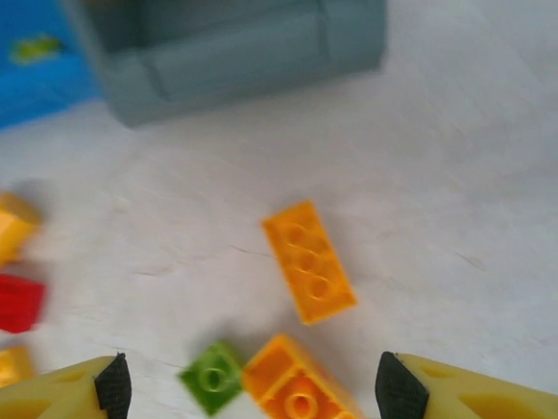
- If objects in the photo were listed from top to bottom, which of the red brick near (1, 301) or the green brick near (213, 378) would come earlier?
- The red brick.
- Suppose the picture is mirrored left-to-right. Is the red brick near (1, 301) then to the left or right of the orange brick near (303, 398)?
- Right.
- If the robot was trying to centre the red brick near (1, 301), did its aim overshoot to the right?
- Yes.
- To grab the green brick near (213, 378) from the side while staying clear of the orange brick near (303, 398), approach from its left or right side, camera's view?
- Left.
